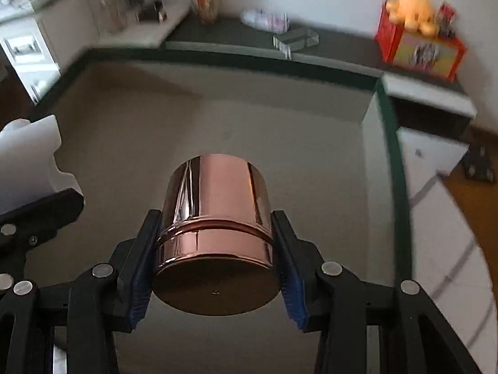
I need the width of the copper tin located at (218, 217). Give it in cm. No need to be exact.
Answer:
4
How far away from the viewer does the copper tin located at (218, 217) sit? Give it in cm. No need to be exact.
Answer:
9
